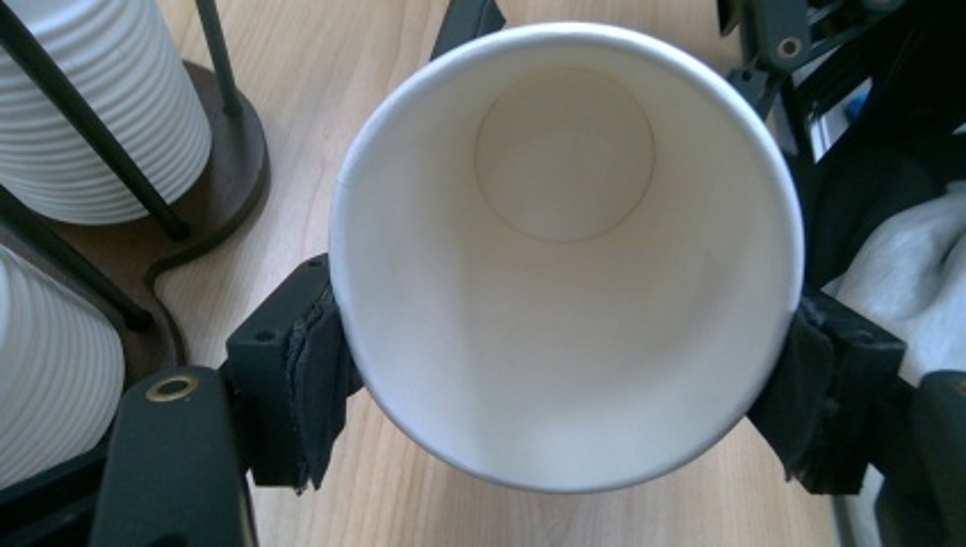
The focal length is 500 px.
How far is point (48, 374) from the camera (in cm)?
13.2
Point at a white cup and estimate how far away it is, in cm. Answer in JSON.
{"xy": [566, 240], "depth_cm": 13.4}
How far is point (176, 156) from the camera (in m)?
0.19
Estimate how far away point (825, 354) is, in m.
0.07
